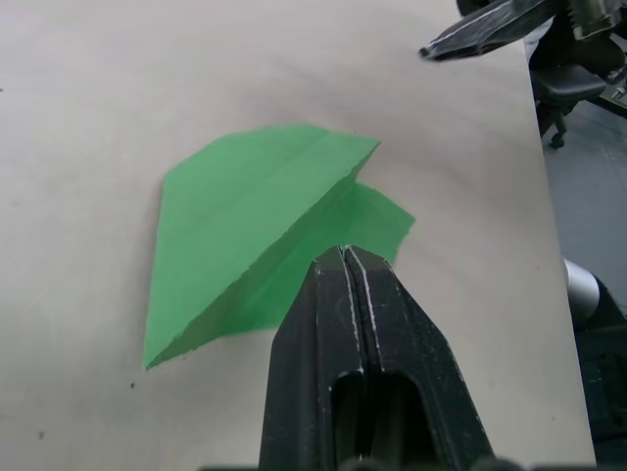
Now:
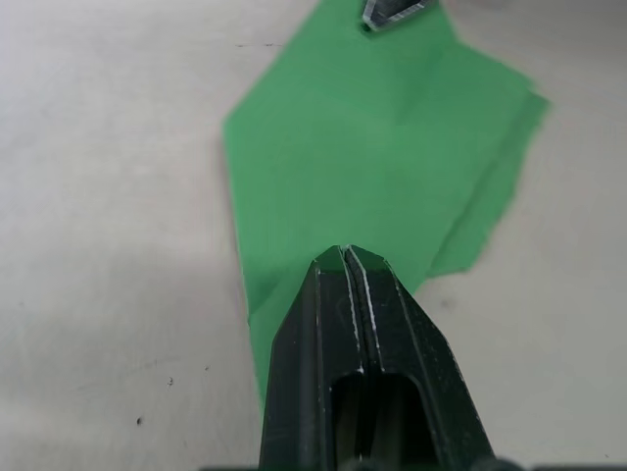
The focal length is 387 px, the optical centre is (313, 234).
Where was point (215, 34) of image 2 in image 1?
[222, 135]
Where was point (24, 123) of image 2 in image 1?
[67, 164]
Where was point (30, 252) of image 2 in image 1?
[59, 261]
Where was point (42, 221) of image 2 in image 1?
[71, 240]
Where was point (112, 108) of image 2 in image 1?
[137, 169]
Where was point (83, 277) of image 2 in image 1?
[97, 287]
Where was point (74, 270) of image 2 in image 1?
[91, 280]
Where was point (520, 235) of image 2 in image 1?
hidden
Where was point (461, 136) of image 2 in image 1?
[376, 244]
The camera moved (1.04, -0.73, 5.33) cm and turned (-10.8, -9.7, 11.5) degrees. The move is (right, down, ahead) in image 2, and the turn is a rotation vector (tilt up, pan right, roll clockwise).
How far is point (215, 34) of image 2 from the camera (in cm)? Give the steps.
In image 1: (222, 135)
Lens distortion: small
With the camera's turn undone = (222, 135) rotated by (10.8, 9.7, -11.5) degrees = (259, 72)
Parallax in x = 259 - 215 = 44 px
Pixels from centre = 259 - 313 = -54 px
Depth = (focal length · move right - pixels from centre · move ahead) / parallax = (387 · 1.04 - (-54) · 5.33) / 44 = (402.48 - (-287.82)) / 44 = 690.3 / 44 = 15.7 cm
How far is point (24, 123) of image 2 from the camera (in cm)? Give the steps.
In image 1: (67, 164)
Lens distortion: small
With the camera's turn undone = (67, 164) rotated by (10.8, 9.7, -11.5) degrees = (128, 138)
Parallax in x = 128 - 24 = 104 px
Pixels from centre = 128 - 313 = -185 px
Depth = (focal length · move right - pixels from centre · move ahead) / parallax = (387 · 1.04 - (-185) · 5.33) / 104 = (402.48 - (-986.05)) / 104 = 1388.53 / 104 = 13.4 cm
